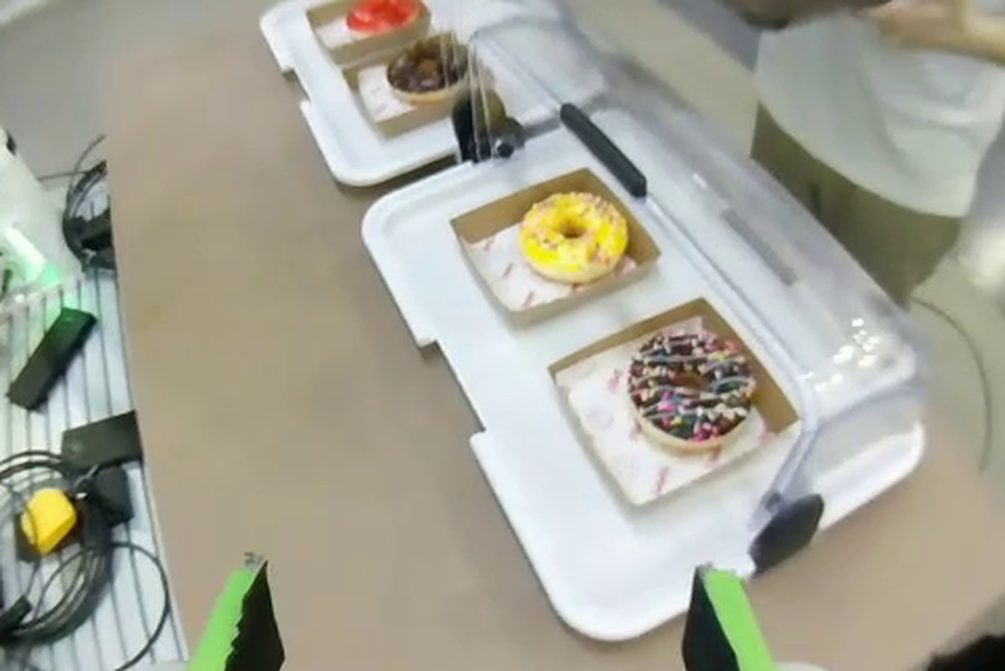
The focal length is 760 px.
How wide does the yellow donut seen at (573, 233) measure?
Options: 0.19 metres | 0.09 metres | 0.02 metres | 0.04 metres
0.09 metres
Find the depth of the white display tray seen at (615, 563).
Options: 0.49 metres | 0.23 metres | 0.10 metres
0.49 metres
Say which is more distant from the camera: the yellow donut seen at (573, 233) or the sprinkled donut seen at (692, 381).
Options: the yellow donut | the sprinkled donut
the yellow donut
